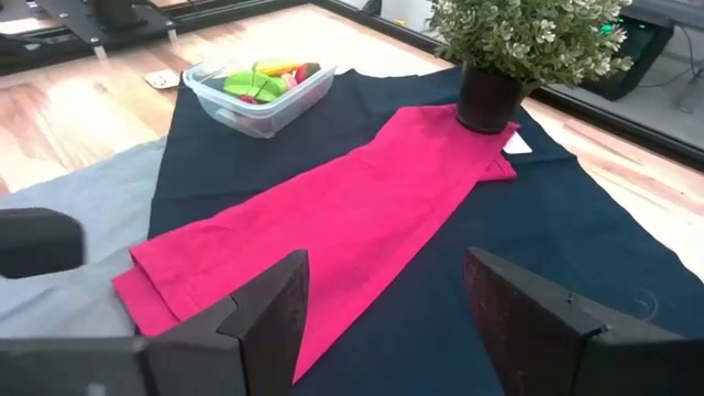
Looking at the surface at (681, 312) and the surface at (246, 141), the camera sits closer to the surface at (681, 312).
From the viewpoint of this photo, the light grey mat located at (76, 198) is 12.5 inches away.
The camera is separated from the surface at (352, 361) by 9.3 inches.
